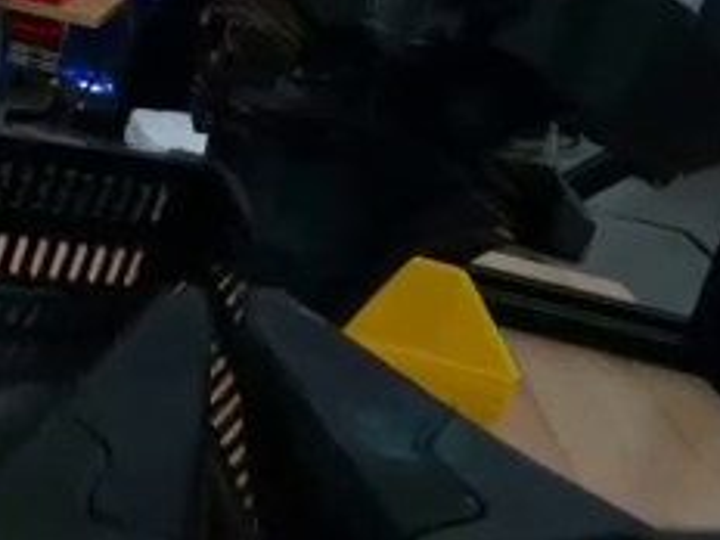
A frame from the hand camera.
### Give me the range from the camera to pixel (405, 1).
Maybe 28.9 cm.

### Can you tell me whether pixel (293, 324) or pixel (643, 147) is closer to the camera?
The nearer one is pixel (293, 324).

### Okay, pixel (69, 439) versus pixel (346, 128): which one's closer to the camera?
Pixel (69, 439), by the look of it.

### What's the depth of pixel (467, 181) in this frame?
It's 30.3 cm away.

